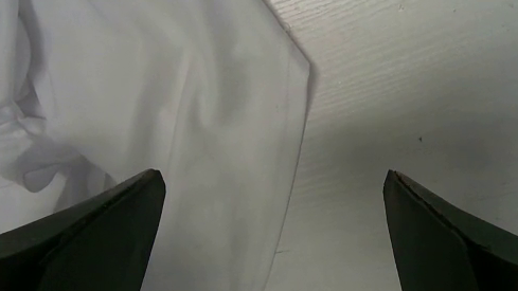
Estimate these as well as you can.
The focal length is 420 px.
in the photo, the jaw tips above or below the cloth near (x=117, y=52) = below
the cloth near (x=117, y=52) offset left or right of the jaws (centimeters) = left 11
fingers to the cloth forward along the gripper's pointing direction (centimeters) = 13
